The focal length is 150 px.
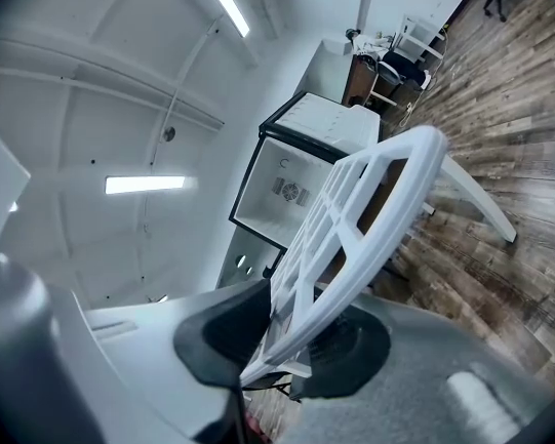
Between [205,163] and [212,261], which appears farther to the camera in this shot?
[212,261]

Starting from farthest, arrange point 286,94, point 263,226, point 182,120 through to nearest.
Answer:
point 286,94 → point 182,120 → point 263,226

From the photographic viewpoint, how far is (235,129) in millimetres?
2764

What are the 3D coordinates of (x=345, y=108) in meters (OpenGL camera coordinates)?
(0.322, 0.537, -0.584)

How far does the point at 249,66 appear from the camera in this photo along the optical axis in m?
2.24

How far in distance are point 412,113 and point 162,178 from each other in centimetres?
413.2

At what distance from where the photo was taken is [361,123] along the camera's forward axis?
1.776ft

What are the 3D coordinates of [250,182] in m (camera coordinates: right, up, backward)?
(-0.112, 0.165, -0.624)

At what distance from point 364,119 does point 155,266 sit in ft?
13.37

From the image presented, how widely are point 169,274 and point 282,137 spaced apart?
4.37 meters

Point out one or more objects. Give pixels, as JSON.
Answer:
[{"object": "shelf", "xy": [360, 218]}]

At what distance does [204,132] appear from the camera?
2449 mm

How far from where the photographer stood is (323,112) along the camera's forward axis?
57.4cm

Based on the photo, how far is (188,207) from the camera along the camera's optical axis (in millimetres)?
3023

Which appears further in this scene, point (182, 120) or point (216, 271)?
point (216, 271)

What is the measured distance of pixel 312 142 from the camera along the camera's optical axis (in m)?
0.48

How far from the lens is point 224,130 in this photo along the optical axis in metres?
2.84

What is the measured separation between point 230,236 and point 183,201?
1218mm
